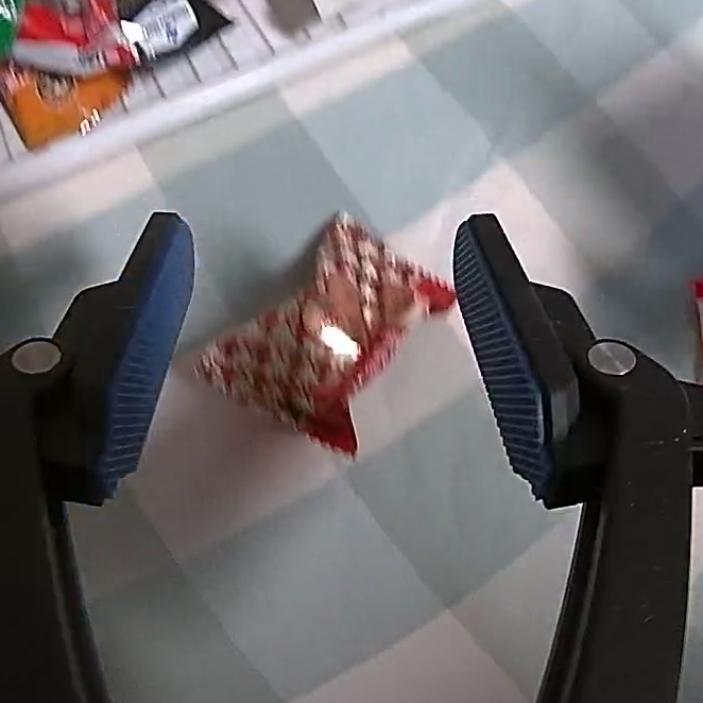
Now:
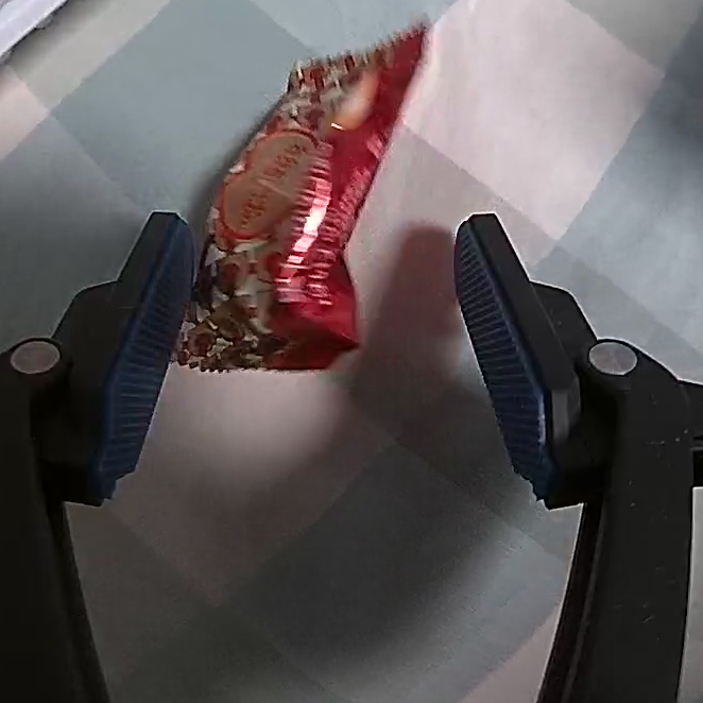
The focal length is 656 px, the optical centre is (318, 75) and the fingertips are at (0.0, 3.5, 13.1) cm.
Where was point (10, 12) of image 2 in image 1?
[146, 102]
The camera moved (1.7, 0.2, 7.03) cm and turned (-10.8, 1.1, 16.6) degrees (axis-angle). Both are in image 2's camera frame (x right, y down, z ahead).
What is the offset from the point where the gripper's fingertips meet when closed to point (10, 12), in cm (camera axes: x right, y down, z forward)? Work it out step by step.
In image 1: (146, 102)
Lens distortion: too large to triangulate
Estimated depth: about 14.7 cm
Right of the camera: about -7.5 cm
Down from the camera: about -1.5 cm
Offset = (right, down, depth) - fingertips = (-7.5, -1.5, 14.7) - (0.0, 3.5, 13.1) = (-7.5, -5.0, 1.6) cm
If I closed now, would that point be between the fingertips? no
